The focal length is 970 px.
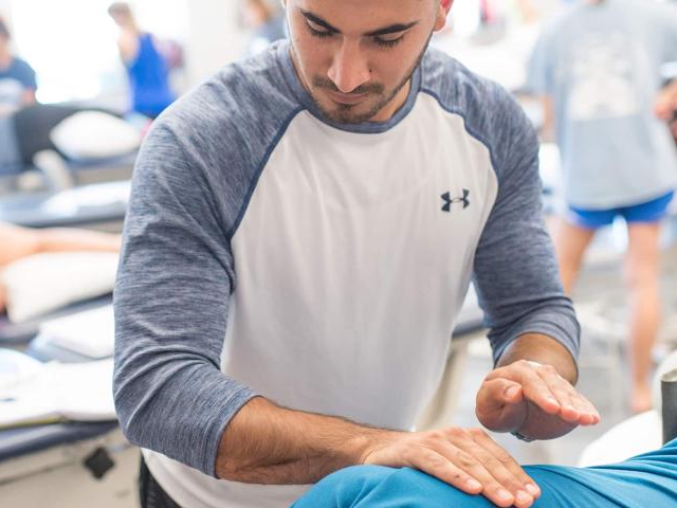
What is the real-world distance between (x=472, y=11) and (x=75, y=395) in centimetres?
490

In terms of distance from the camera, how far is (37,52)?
747cm

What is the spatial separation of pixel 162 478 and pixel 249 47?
5879 mm

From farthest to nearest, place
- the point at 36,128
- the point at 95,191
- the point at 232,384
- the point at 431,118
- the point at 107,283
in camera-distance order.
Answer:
the point at 36,128
the point at 95,191
the point at 107,283
the point at 431,118
the point at 232,384

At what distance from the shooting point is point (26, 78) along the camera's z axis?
20.8 feet

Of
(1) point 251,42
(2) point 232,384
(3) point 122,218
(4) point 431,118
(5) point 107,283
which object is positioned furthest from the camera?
(1) point 251,42

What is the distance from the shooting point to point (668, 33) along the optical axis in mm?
2838

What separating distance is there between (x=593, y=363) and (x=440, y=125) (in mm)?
2507

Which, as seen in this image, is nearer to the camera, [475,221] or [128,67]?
[475,221]

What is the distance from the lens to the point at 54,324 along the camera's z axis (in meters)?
1.98

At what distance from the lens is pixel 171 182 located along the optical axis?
935mm

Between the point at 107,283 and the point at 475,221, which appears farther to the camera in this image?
the point at 107,283

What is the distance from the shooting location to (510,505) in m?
0.75

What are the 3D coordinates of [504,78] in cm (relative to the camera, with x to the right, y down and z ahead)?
(68, -73, 416)

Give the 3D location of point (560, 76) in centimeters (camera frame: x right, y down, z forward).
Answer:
(62, -50, 285)

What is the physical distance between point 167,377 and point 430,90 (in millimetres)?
445

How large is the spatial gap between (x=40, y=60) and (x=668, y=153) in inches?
228

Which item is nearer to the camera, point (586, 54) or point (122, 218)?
point (586, 54)

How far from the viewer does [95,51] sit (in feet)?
25.0

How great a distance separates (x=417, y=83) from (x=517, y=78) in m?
3.17

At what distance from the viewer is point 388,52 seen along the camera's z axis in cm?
94

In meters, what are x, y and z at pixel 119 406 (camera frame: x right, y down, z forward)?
(-0.21, 0.15, 0.93)

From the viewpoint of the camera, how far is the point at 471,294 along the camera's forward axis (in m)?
2.12
